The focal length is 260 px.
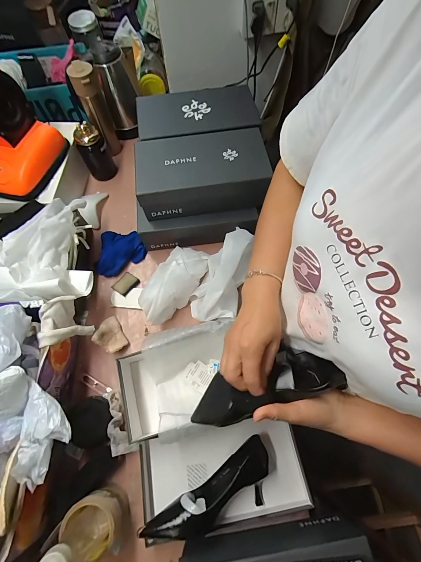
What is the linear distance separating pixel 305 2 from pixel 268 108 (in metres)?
0.25

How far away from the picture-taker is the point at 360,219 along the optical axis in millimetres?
227

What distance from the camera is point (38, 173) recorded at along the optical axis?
25.45 inches

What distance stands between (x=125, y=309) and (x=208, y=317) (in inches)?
8.76

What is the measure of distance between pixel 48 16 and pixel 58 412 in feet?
3.80

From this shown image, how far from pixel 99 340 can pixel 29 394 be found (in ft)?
0.56

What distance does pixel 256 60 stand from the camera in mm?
743

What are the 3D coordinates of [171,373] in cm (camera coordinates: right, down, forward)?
(-8.6, 20.3, 56.9)

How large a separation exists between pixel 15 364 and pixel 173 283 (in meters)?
0.31

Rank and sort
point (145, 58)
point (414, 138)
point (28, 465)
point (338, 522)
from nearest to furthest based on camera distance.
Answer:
point (414, 138) → point (28, 465) → point (338, 522) → point (145, 58)

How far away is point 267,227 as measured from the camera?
1.284ft

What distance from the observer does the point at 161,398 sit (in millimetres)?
559

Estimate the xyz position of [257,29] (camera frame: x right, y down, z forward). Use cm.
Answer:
(12.4, -66.5, 68.5)

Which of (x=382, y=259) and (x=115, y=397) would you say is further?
(x=115, y=397)

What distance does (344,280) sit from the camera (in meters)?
0.24

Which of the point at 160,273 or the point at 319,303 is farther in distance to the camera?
the point at 160,273

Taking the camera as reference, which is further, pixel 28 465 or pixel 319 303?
pixel 28 465

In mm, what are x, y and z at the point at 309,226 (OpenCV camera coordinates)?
(106, -58, 276)

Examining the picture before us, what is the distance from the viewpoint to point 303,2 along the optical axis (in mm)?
647

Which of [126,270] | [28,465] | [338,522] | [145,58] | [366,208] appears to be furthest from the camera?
[145,58]

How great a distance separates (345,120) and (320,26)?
693 millimetres

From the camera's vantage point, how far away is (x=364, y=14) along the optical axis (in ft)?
2.22

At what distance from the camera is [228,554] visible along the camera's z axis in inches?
16.28
